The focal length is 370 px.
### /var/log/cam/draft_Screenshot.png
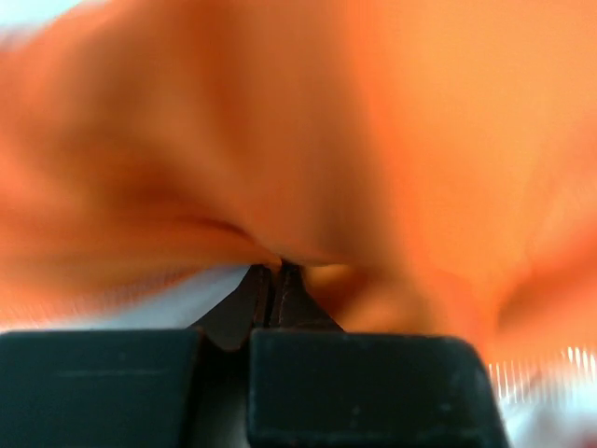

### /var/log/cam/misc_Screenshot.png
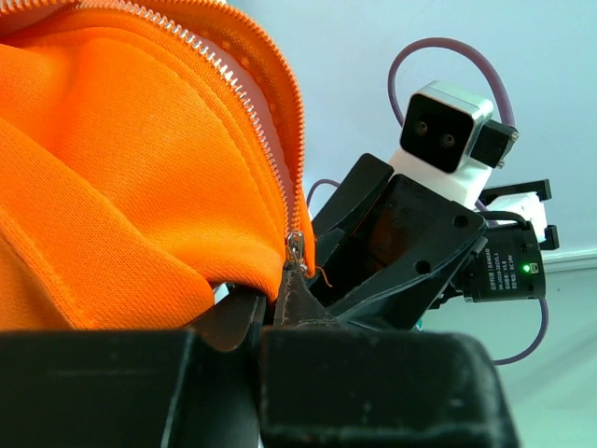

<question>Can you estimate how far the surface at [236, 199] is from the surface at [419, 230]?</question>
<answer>around 0.134 m</answer>
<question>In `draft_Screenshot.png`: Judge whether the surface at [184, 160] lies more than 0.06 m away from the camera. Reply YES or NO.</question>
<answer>YES</answer>
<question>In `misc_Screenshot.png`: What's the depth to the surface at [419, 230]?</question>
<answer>around 0.209 m</answer>
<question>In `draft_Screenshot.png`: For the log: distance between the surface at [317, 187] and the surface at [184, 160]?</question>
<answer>around 0.046 m</answer>
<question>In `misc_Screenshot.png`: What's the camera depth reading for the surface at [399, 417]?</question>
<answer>around 0.030 m</answer>
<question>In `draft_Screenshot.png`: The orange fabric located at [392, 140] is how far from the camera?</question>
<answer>around 0.121 m</answer>
